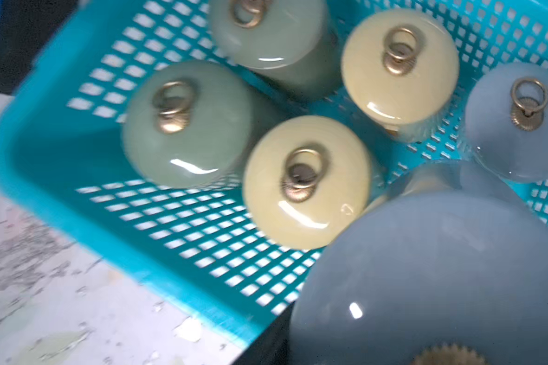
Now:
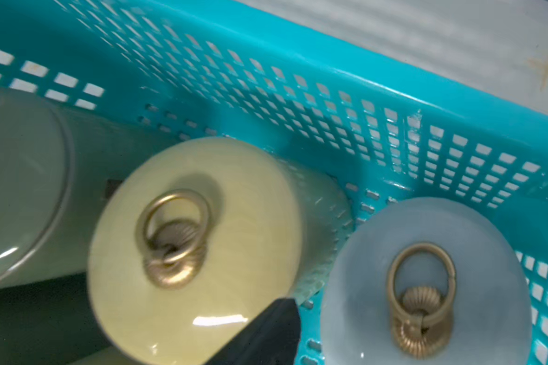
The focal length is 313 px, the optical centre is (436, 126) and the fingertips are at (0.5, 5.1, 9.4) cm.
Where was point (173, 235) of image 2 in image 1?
[400, 49]
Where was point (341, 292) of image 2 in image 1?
[483, 93]
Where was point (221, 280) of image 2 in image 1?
[422, 78]
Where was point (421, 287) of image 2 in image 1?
[528, 98]
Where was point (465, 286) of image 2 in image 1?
out of view
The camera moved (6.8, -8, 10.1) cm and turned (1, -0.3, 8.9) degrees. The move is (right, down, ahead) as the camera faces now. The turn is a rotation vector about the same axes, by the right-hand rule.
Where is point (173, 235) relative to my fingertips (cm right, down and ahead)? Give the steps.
In image 1: (400, 49)
Lens distortion: small
Without the rotation = (400, 49) rotated by (-1, 0.3, -8.9) degrees = (391, 61)
Shift in x = 391 - 173 = 218 px
Pixels from centre = 391 - 436 = -45 px
Depth = (focal length × move right - pixels from centre × move ahead) / shift = (313 × 6.8 - (-45) × 10.1) / 218 = (2128.4 - (-454.5)) / 218 = 2582.9 / 218 = 11.8 cm
Right of the camera ≈ -10.0 cm
Down from the camera ≈ 3.8 cm
Offset = (right, down, depth) - fingertips = (-10.0, 3.8, 11.8) - (0.5, 5.1, 9.4) = (-10.5, -1.3, 2.4) cm
Between the fingers? no
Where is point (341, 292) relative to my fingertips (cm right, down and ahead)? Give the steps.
In image 1: (483, 93)
Lens distortion: small
Without the rotation = (483, 93) rotated by (-1, 0.3, -8.9) degrees = (479, 91)
Shift in y = 91 - 292 = -201 px
Pixels from centre = 91 - 126 = -35 px
Depth = (focal length × move down - pixels from centre × move ahead) / shift = (313 × (-8) - (-35) × 10.1) / (-201) = (-2504 - (-353.5)) / (-201) = -2150.5 / (-201) = 10.7 cm
Right of the camera ≈ -3.3 cm
Down from the camera ≈ 5.3 cm
Offset = (right, down, depth) - fingertips = (-3.3, 5.3, 10.7) - (0.5, 5.1, 9.4) = (-3.8, 0.2, 1.3) cm
Between the fingers? maybe
